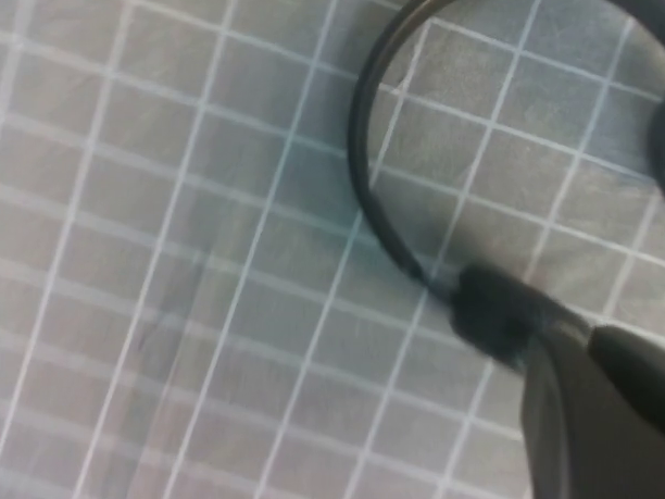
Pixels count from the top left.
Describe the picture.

A blurry close-up shows a curved black band or cable-like object with a thicker dark end on a grey surface with white grid lines, with dark shapes at the lower right.

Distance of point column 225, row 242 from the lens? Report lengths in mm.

374

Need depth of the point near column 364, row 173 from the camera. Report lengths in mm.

370

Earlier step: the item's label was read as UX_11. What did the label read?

UX_11

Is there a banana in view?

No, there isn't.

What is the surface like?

It is a grey surface marked with a grid of white lines.

